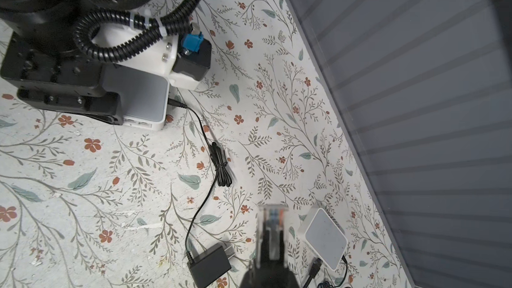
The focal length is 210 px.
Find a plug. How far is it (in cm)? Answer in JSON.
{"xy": [209, 265], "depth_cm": 28.3}
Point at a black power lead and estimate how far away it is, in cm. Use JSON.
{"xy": [222, 179], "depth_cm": 33.0}
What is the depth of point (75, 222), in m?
0.24
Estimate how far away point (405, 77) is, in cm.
39.6
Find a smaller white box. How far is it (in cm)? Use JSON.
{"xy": [319, 232], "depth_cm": 39.5}
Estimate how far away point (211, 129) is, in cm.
33.5
